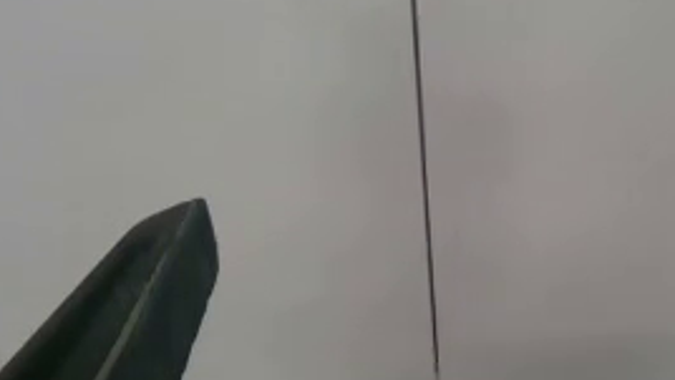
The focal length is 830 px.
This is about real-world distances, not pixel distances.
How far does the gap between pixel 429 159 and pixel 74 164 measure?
0.25m

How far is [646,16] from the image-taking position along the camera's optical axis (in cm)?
48.5

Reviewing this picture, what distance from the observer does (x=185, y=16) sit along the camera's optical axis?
1.713 feet

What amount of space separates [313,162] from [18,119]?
7.74 inches

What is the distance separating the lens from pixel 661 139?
0.54 m

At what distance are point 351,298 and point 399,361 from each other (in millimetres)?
92

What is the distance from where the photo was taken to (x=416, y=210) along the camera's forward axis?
1.978 feet

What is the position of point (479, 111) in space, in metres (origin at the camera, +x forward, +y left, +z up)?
(0.543, -0.096, 0.052)

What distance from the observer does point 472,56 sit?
20.33 inches

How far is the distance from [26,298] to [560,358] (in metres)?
0.46

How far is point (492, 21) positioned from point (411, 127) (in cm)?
9.4

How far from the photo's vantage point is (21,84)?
0.57 meters

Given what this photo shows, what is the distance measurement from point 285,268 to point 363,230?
0.249ft

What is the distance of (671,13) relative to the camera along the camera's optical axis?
0.48m

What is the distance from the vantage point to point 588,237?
23.84 inches

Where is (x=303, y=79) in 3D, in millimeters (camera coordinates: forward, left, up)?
(541, 20, 70)

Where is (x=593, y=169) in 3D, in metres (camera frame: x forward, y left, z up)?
(0.563, -0.182, 0.015)

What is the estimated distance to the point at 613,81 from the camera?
0.52 metres
